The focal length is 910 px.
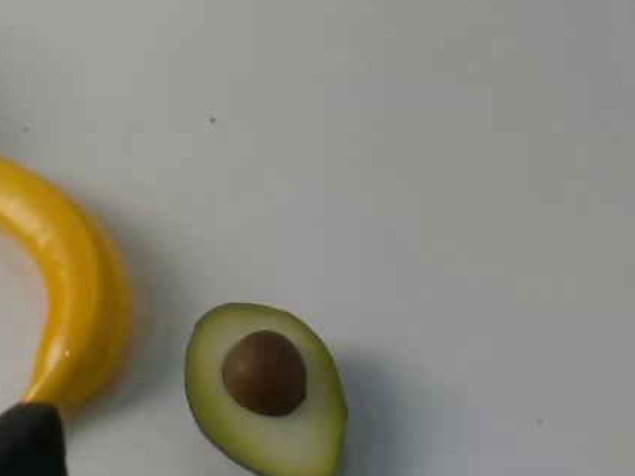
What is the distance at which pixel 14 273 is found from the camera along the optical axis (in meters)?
0.469

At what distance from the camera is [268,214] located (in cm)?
48.1

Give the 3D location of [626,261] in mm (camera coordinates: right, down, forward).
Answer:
(155, 12, 449)

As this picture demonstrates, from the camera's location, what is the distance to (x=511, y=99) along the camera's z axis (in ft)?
1.708

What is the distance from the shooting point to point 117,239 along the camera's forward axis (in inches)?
18.80

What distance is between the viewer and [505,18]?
562 millimetres

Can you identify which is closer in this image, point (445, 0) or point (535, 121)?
point (535, 121)

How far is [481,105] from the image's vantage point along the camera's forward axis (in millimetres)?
519

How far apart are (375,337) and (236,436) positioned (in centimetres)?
9.2

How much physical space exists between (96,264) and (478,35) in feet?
0.898

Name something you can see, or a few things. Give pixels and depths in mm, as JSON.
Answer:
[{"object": "banana", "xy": [66, 267], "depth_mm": 427}]

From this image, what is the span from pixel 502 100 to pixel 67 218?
249 millimetres

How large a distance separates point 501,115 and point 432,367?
0.167 meters

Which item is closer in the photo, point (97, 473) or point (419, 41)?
point (97, 473)

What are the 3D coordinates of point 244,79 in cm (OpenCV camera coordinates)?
(-4.4, -9.4, 54.2)

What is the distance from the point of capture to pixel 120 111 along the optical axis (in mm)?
532

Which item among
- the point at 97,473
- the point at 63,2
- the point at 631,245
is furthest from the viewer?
the point at 63,2

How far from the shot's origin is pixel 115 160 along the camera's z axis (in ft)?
1.672
